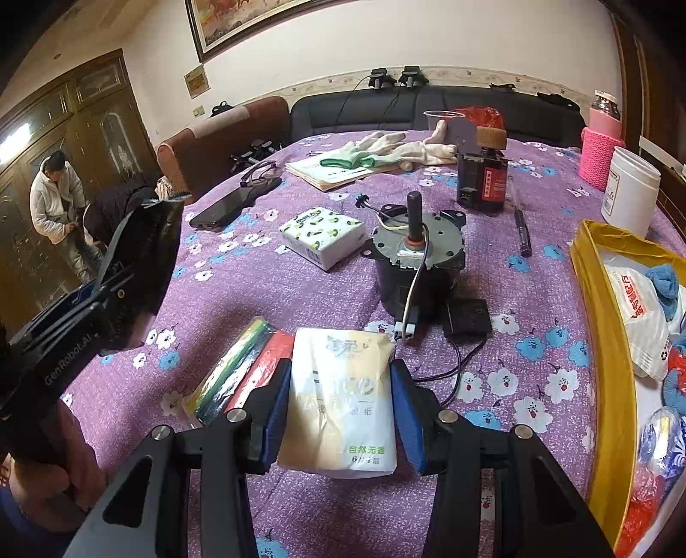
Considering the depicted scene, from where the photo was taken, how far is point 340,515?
0.320ft

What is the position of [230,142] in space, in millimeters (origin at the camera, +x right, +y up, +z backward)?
(-625, 892, -1240)

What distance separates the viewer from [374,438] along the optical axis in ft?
0.30

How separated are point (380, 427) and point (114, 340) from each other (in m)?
0.16

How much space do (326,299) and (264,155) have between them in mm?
1496

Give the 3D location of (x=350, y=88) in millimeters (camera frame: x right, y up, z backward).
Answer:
(74, 1351, -1314)

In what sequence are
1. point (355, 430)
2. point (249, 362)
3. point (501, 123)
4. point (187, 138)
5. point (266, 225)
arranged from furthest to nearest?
1. point (187, 138)
2. point (501, 123)
3. point (266, 225)
4. point (249, 362)
5. point (355, 430)

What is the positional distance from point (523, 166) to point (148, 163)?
3393 mm

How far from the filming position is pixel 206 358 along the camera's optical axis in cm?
18.4

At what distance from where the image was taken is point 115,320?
11.4cm

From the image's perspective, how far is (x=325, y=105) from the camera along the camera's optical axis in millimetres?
1282

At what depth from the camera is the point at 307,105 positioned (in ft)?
4.40

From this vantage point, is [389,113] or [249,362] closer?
[249,362]

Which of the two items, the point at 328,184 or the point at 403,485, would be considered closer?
the point at 403,485

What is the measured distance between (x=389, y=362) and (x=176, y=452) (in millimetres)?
93

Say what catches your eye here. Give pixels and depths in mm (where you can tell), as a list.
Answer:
- white jar (630, 189)
- pen (523, 230): 208 mm
- black motor (418, 262): 139 mm
- yellow bin (600, 344)
- lemon-print tissue pack (324, 234): 221 mm
- coloured flat packet (240, 369): 150 mm

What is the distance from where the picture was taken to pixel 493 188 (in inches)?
8.63

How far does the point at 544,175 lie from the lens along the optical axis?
0.988 feet
